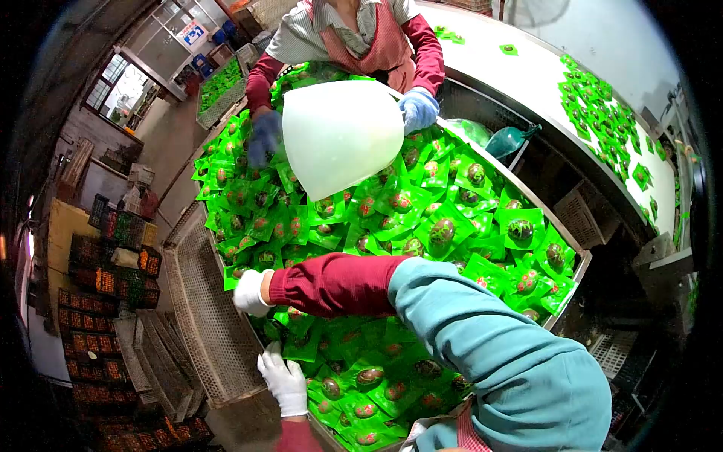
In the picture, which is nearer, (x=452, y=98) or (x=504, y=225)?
(x=504, y=225)

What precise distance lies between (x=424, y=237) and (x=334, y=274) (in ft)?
0.651

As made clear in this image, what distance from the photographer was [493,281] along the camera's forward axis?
1.092ft

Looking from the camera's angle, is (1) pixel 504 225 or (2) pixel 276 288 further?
(1) pixel 504 225

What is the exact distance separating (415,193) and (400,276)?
21.4 centimetres

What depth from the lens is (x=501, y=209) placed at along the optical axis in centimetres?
36.9

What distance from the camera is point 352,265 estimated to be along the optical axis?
1.004ft

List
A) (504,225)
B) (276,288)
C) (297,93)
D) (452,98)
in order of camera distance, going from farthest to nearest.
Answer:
(452,98)
(504,225)
(276,288)
(297,93)

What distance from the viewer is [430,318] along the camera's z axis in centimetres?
21.1

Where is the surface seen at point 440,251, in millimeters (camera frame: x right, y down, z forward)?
(155, 61, 403)

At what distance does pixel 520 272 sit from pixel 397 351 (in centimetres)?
26.2

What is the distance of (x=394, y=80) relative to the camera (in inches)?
27.54

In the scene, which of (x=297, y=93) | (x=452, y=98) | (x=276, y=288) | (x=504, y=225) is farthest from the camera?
(x=452, y=98)

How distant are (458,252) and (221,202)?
2.044 ft

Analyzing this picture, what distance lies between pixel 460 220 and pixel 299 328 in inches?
14.14

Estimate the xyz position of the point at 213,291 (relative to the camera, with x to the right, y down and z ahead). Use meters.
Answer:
(-0.795, 0.404, 1.071)

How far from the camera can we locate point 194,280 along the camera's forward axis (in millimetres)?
1142

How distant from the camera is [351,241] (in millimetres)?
437

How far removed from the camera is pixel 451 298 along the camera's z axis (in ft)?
0.716

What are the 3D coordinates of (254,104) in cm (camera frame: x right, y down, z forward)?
(-25.9, -29.5, 49.9)

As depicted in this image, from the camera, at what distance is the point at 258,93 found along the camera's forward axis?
1.668 feet

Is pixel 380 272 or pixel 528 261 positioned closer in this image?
pixel 380 272

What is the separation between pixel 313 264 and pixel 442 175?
297 millimetres
